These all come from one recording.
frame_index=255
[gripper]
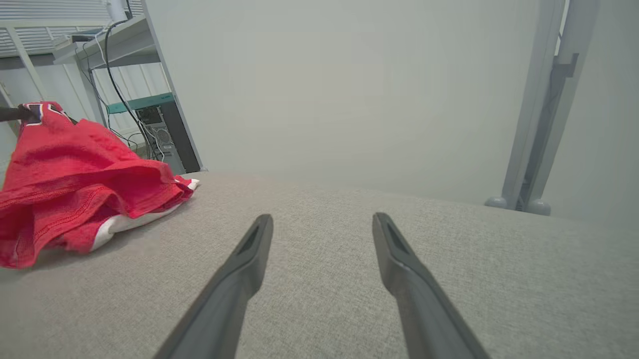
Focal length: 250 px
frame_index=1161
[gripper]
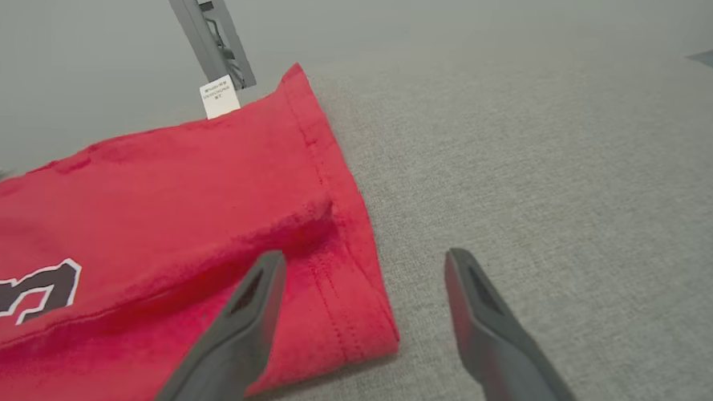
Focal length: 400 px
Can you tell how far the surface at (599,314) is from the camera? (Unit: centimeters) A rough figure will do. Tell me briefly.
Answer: 13 centimeters or so.
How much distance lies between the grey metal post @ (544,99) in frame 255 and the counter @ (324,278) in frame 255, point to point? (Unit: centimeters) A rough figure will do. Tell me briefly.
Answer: Estimated: 49 centimeters.
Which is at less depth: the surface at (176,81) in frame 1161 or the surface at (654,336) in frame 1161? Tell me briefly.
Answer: Going with the surface at (654,336) in frame 1161.
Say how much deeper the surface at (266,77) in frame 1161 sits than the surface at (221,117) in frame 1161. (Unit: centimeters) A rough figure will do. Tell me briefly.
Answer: The surface at (266,77) in frame 1161 is 38 centimeters farther back.
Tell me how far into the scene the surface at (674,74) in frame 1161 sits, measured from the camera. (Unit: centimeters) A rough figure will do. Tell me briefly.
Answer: About 24 centimeters from the camera.
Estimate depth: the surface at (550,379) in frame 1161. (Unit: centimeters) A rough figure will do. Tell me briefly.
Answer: The camera is 7 centimeters from the surface at (550,379) in frame 1161.
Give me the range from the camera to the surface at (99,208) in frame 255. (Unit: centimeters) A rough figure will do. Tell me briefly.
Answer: The surface at (99,208) in frame 255 sits about 27 centimeters away.
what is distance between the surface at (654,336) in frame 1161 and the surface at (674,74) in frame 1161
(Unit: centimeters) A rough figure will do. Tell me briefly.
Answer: Close to 19 centimeters.
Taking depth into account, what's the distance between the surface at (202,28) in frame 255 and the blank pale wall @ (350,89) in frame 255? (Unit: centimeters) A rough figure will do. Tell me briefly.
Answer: ~46 centimeters
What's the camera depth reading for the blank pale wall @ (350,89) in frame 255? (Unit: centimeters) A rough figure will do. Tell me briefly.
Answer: Its depth is about 55 centimeters.
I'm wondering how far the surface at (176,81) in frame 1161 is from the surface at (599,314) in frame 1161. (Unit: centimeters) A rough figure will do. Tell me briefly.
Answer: Looks like 66 centimeters.
